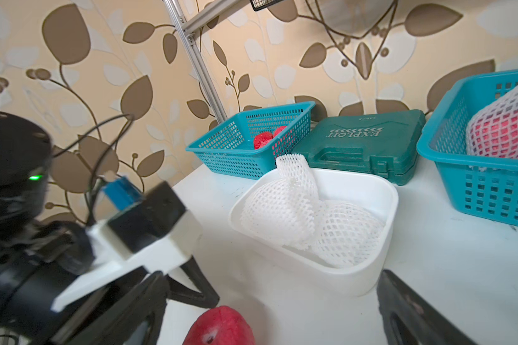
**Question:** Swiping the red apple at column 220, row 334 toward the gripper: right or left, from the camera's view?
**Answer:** right

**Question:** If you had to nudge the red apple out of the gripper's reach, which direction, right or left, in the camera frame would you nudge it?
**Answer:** left

